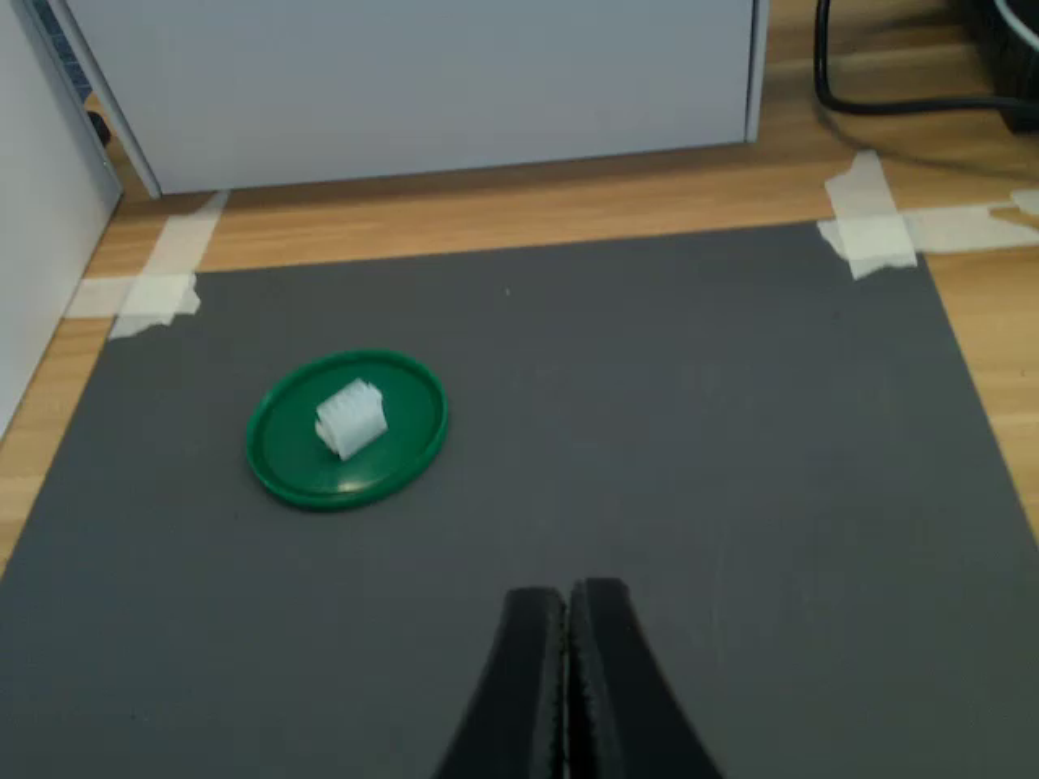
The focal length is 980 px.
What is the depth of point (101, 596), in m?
0.39
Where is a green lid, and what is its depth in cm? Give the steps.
Location: (294, 463)
Opposite edges: (251, 462), (445, 397)
Span in the image = sqrt((445 - 251)^2 + (462 - 397)^2) = 205 px
True span: about 8.6 cm
Depth = focal length * true span / span in the image = 980 * 8.6 / 205 = 41.1 cm
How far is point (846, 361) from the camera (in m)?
0.42
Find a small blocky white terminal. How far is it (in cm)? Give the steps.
Location: (351, 421)
Opposite edges: (323, 439), (382, 396)
Span in the image = sqrt((382 - 323)^2 + (439 - 396)^2) = 73 px
True span: about 3.0 cm
Depth = focal length * true span / span in the image = 980 * 3.0 / 73 = 40.3 cm
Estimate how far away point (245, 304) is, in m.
0.50
